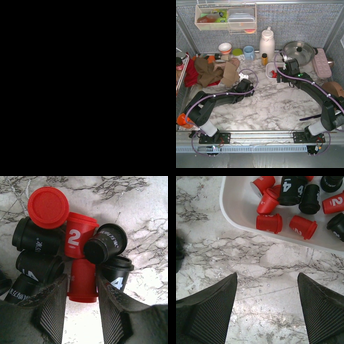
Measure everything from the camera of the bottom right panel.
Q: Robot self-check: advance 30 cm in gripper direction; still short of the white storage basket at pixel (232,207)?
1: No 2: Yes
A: 1
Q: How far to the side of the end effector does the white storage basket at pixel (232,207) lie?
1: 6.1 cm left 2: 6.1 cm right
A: 1
